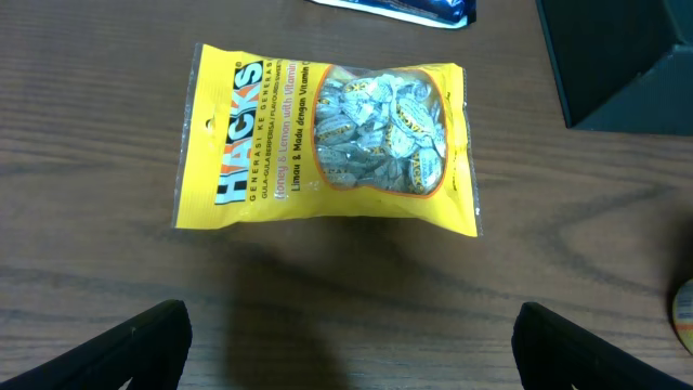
<question>Would a 60mm advance of the TCP along its approach vector fall short of the bag located at (318, 140)? (yes/no)</question>
<answer>Yes</answer>
<question>Q: in the end effector's frame, how should the end effector translate to align with the bag located at (318, 140)? (Unit: mm)</question>
<answer>Left by 15mm / up by 16mm</answer>
